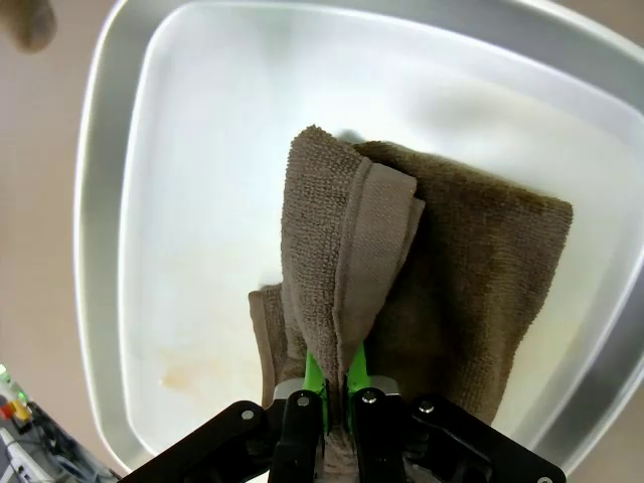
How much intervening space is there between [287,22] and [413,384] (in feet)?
0.532

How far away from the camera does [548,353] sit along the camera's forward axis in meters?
0.143

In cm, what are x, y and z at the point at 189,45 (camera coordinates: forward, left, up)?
(15.6, 6.6, 10.0)

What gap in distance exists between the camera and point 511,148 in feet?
0.421

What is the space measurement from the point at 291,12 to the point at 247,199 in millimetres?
89

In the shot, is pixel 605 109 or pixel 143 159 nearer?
pixel 605 109

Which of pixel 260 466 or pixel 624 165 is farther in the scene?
pixel 624 165

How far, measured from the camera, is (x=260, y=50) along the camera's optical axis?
0.486 feet

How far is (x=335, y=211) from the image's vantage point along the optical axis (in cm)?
11.2

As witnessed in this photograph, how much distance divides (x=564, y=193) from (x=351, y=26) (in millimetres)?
110

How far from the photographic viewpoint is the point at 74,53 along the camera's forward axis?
18.6 centimetres

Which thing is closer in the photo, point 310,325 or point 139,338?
point 310,325

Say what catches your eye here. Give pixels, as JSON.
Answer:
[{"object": "towel", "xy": [404, 271]}]

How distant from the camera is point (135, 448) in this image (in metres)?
0.248

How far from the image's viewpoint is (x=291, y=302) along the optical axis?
0.130m

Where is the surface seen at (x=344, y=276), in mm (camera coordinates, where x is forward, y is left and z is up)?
(113, -7, -9)

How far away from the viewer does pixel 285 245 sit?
0.405 feet

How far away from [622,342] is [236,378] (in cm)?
20.5
